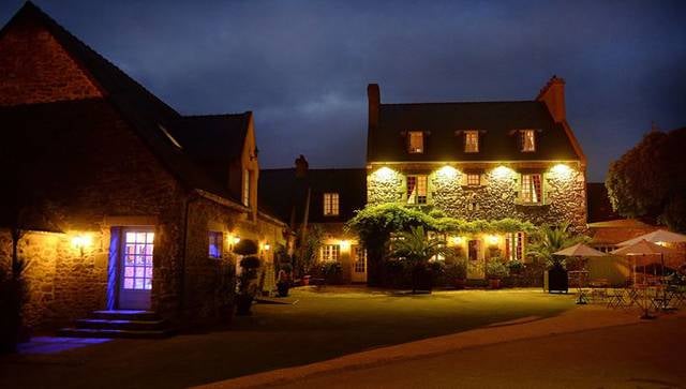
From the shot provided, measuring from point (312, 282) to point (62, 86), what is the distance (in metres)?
19.1

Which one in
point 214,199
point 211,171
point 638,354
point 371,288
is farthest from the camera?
point 371,288

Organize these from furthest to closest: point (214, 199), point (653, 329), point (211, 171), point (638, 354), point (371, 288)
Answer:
point (371, 288) → point (211, 171) → point (214, 199) → point (653, 329) → point (638, 354)

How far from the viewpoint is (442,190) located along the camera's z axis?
29000 millimetres

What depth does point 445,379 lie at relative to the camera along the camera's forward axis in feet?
25.1

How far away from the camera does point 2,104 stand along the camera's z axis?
13.6 m

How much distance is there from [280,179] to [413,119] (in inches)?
377

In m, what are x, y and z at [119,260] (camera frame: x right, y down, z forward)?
(-5.31, 1.58, 12.95)

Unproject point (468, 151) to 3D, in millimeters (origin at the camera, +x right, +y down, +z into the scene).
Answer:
(6803, -2316, 29422)

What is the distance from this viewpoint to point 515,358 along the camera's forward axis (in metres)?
9.18

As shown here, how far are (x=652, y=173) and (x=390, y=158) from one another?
1224 centimetres

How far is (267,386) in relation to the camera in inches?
295

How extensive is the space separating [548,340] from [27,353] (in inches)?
395

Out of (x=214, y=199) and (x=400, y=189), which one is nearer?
(x=214, y=199)

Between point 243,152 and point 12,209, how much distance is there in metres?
7.73

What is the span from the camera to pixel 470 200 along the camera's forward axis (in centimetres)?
2886

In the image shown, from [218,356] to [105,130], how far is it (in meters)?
6.54

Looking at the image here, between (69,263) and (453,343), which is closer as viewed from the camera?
(453,343)

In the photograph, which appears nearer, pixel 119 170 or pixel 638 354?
pixel 638 354

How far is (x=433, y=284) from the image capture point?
1089 inches

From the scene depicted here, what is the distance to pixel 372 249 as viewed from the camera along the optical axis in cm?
2798

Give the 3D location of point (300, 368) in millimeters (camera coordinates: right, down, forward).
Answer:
(-662, 2715, 8516)

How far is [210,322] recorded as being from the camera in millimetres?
14094
